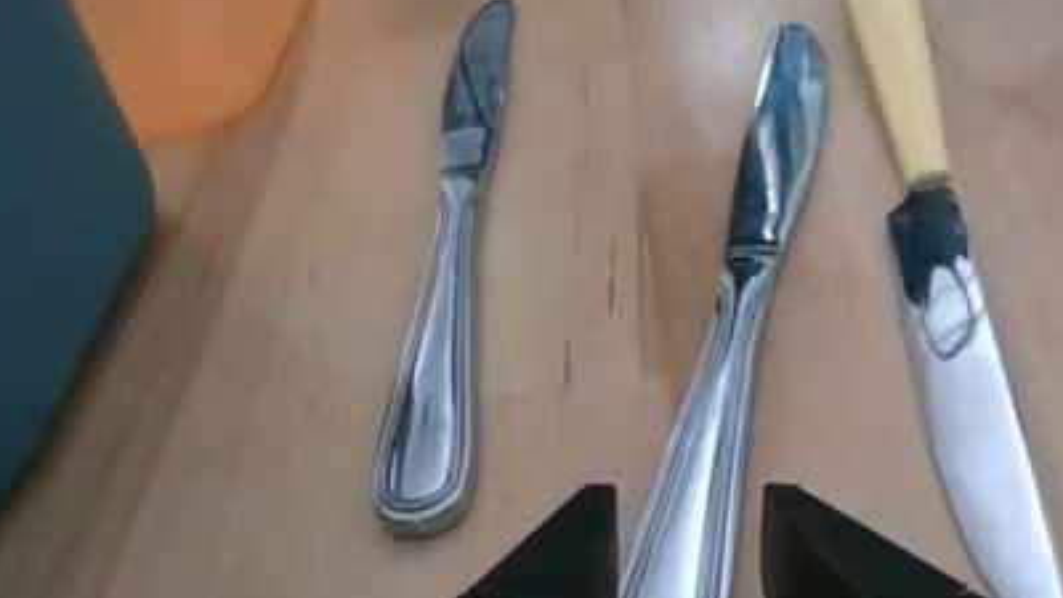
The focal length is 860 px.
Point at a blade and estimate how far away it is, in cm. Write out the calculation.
Position in the image: (779, 150)
Edge pixels: (749, 134), (816, 150)
Apparent size = √((816 - 749)² + (150 - 134)²) = 69 px
Actual size ≈ 1.8 cm
Depth = focal length · actual size / apparent size = 860 · 1.8 / 69 = 22.4 cm
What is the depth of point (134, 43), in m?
0.26
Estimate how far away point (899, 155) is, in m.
0.21
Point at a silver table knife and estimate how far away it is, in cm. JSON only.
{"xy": [973, 429], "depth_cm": 15.8}
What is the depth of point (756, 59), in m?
0.25
